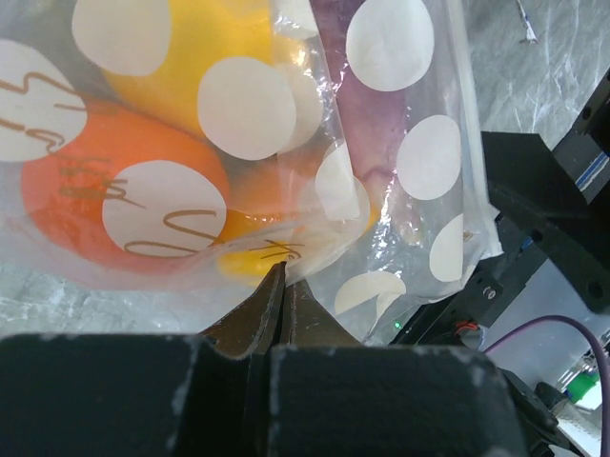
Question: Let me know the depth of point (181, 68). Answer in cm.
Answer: 15.9cm.

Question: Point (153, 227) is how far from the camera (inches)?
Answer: About 7.2in.

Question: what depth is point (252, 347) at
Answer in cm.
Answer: Roughly 7.1cm from the viewpoint.

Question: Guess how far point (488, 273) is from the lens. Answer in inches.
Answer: Somewhere near 14.7in.

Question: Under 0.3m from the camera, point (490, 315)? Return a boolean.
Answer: false

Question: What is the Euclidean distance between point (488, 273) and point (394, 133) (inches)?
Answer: Estimated: 11.0in.

